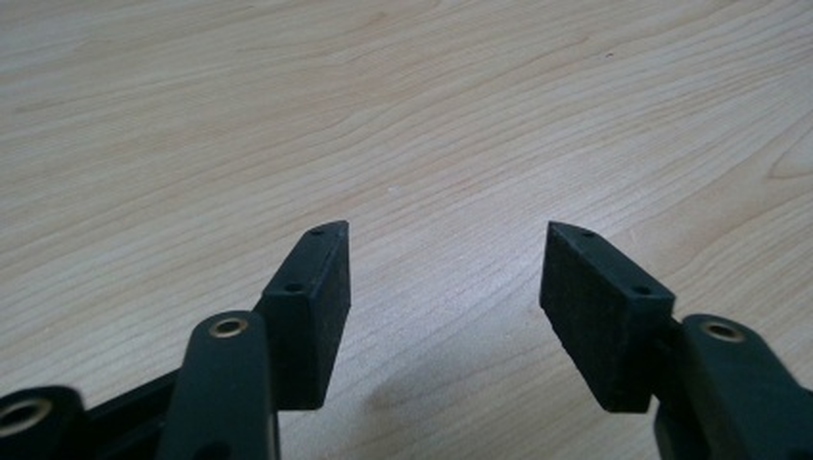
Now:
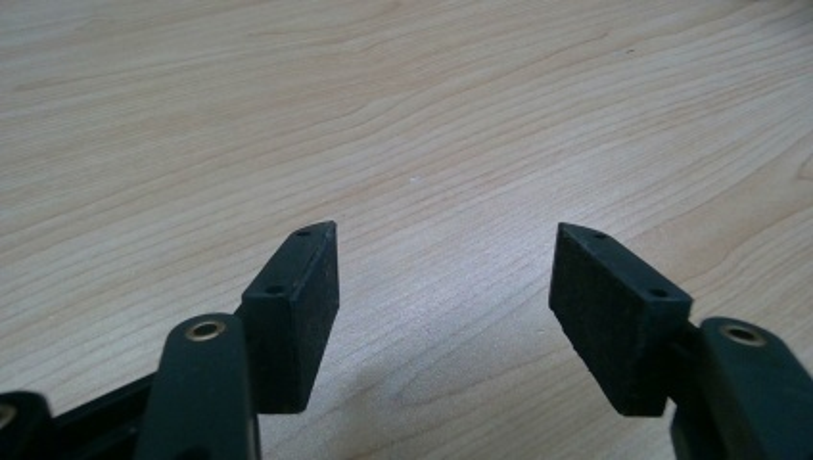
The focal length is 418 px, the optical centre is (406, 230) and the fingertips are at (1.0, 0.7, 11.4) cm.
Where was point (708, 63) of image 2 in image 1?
[686, 64]
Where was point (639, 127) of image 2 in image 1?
[614, 131]
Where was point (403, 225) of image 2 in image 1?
[381, 233]
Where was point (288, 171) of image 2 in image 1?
[272, 184]
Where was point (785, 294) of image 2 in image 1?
[749, 293]
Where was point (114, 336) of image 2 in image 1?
[104, 346]
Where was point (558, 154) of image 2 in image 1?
[533, 160]
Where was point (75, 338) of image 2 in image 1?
[69, 349]
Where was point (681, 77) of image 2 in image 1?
[659, 79]
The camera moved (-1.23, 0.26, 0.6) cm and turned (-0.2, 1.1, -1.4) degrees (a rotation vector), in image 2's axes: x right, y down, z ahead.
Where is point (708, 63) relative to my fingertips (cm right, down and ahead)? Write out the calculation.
In image 1: (686, 64)
Lens distortion: small
Without the rotation = (686, 64) rotated by (0.2, -1.1, 1.4) degrees = (679, 71)
Disparity in x = 679 - 708 = -29 px
Pixels from centre = 679 - 406 = 273 px
Depth = (focal length * move right - pixels from centre * move ahead) / disparity = (418 * (-1.23) - 273 * 0.6) / (-29) = (-514.14 - 163.8) / (-29) = -677.94 / (-29) = 23.4 cm
Right of the camera: about 17.1 cm
Down from the camera: about -9.5 cm
Offset = (right, down, depth) - fingertips = (17.1, -9.5, 23.4) - (1.0, 0.7, 11.4) = (16.1, -10.2, 12.0) cm
Between the fingers? no
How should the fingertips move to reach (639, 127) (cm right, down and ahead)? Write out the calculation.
In image 1: (614, 131)
Lens distortion: small
Without the rotation = (614, 131) rotated by (0.2, -1.1, 1.4) degrees = (607, 135)
Disparity in x = 607 - 639 = -32 px
Pixels from centre = 607 - 406 = 201 px
Depth = (focal length * move right - pixels from centre * move ahead) / disparity = (418 * (-1.23) - 201 * 0.6) / (-32) = (-514.14 - 120.6) / (-32) = -634.74 / (-32) = 19.8 cm
Right of the camera = (x - centre x) * depth / focal length = (639 - 406) * 19.8 / 418 = 11.0 cm
Down from the camera = (y - centre y) * depth / focal length = (127 - 230) * 19.8 / 418 = -4.9 cm
Offset = (right, down, depth) - fingertips = (11.0, -4.9, 19.8) - (1.0, 0.7, 11.4) = (10.0, -5.6, 8.4) cm
Between the fingers? no
